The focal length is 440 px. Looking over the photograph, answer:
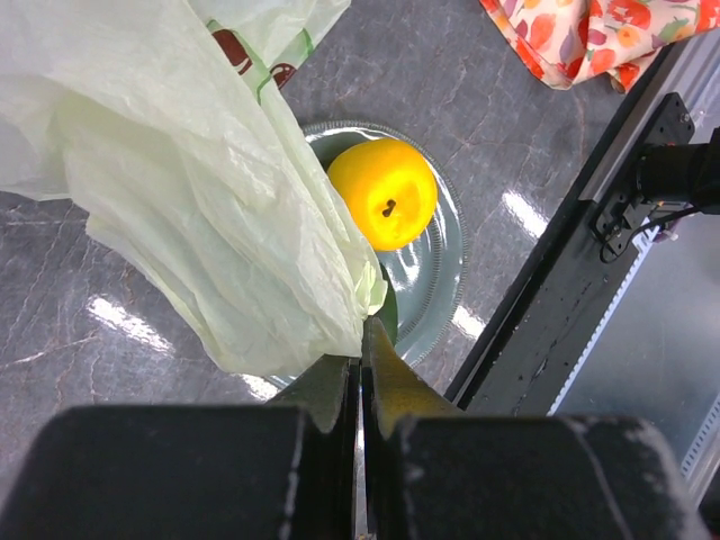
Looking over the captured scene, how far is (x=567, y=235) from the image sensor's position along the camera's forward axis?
1.596ft

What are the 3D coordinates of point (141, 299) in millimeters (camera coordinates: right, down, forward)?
(-153, 19, 299)

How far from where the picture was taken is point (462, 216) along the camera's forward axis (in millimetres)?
389

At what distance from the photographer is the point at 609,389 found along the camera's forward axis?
0.56m

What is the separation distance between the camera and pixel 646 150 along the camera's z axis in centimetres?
49.9

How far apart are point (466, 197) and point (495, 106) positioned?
0.09m

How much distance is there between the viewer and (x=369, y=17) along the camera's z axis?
339mm

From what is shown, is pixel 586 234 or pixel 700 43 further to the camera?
pixel 700 43

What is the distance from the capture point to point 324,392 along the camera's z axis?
0.09 metres

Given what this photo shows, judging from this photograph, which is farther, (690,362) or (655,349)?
(690,362)

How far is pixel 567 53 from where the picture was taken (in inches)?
16.58

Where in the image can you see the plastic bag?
(203, 192)

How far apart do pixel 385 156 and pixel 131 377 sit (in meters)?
0.23

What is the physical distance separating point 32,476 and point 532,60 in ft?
1.56

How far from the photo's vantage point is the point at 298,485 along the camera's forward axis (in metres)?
0.04

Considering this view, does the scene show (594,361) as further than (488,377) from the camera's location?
Yes

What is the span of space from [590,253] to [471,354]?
0.18 m

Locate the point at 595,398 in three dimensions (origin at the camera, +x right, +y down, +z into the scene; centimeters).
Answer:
(28.9, 16.1, 55.2)
